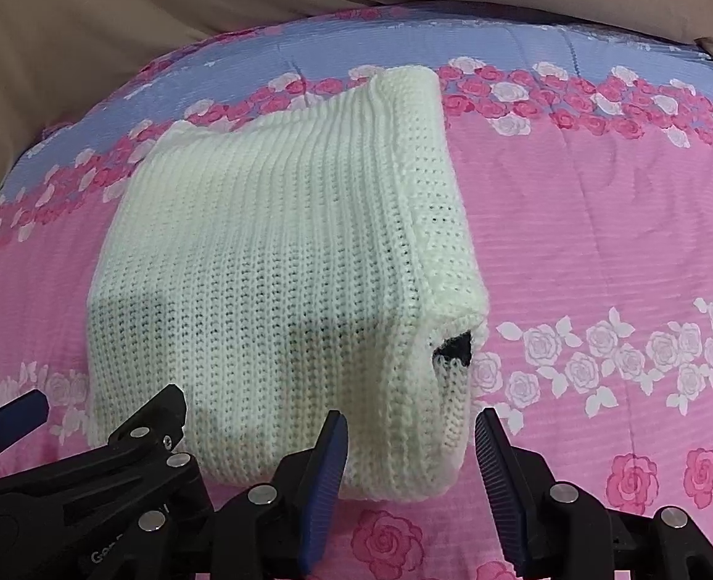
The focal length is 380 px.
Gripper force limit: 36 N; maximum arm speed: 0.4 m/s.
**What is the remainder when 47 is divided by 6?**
The remainder is 5

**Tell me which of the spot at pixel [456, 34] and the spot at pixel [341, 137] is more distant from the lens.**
the spot at pixel [456, 34]

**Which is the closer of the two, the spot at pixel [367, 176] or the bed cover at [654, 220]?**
the spot at pixel [367, 176]

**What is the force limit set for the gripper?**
36 N

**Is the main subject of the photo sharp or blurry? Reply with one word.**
Sharp

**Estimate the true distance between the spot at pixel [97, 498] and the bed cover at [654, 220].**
around 356 millimeters

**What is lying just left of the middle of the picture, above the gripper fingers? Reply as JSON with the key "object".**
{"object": "folded cream knitted item"}

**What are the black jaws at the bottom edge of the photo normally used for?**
They are used to grip and pick up objects.

